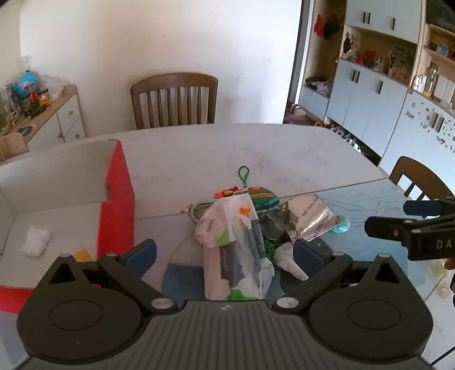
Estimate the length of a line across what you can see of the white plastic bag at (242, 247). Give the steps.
True span ≈ 6.7 cm
Endpoints: (203, 254), (264, 244)
Apparent span = √((264 − 203)² + (254 − 244)²) = 62 px
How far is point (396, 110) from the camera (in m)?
1.405
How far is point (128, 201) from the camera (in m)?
0.276
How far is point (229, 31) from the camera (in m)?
0.908
